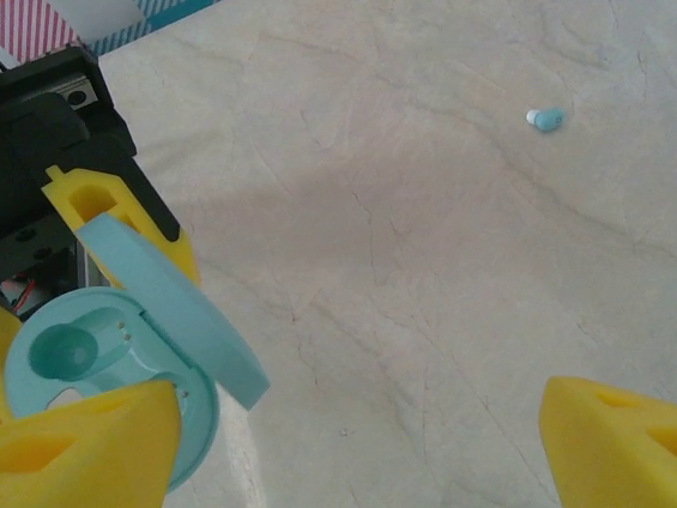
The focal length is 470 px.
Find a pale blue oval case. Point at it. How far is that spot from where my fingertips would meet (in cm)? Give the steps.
Where the fingertips would meet: pixel (359, 404), depth ≈ 9.3 cm
Pale blue oval case: pixel (100, 339), depth ≈ 12.6 cm
Forward = object depth - fingertip depth = 12.6 - 9.3 = 3.3 cm
Right of the fingertips ≈ -6.9 cm
Down from the fingertips ≈ -0.5 cm
Total distance = sqrt(forward^2 + right^2 + down^2) = sqrt(3.3^2 + (-6.9)^2 + (-0.5)^2) = 7.7 cm
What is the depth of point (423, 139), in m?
0.40
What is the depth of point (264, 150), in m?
0.44
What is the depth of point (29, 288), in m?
0.41
